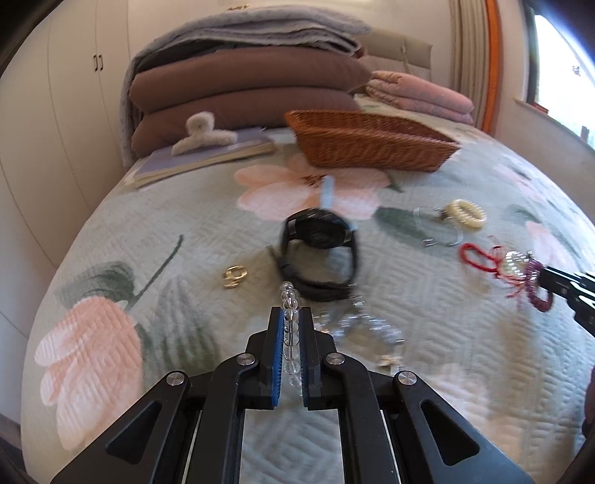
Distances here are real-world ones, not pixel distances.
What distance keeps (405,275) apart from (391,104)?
130.5cm

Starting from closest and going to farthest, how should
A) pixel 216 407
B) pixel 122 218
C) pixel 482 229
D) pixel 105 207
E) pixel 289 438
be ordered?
pixel 216 407
pixel 289 438
pixel 482 229
pixel 122 218
pixel 105 207

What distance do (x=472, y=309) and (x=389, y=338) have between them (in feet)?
0.27

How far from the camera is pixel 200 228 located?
22.6cm

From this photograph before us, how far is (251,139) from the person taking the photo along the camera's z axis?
39.8 cm

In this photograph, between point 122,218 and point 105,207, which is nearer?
point 122,218

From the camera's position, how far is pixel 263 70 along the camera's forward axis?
1.337 ft

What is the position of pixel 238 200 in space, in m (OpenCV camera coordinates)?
(-0.065, -0.064, 0.261)

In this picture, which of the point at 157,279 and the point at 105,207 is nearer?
the point at 157,279

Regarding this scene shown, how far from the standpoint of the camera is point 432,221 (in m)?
0.22

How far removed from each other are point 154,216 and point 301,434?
0.911ft

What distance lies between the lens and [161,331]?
0.466 ft

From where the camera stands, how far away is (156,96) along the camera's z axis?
1.248ft

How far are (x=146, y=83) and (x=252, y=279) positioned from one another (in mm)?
555

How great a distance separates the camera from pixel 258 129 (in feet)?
1.51

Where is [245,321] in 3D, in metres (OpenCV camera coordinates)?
(-0.032, 0.046, 0.151)

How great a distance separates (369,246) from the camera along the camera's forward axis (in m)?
0.20

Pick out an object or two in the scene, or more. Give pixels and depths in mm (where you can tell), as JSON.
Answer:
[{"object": "clear bead bracelet", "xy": [289, 328]}, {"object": "black watch", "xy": [320, 257], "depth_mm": 191}]
